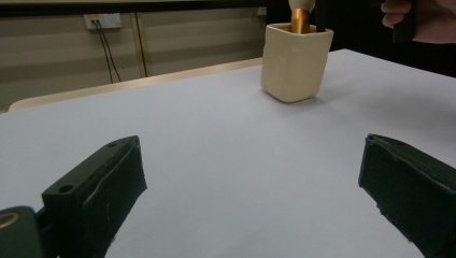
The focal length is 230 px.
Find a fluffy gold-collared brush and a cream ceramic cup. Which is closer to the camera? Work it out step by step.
Fluffy gold-collared brush: at (302, 14), depth ≈ 36.6 cm
Cream ceramic cup: at (295, 53), depth ≈ 32.9 cm
Comparison: 32.9 < 36.6
Answer: cream ceramic cup
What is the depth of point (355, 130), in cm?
32.0
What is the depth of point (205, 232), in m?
0.190
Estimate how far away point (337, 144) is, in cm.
29.3
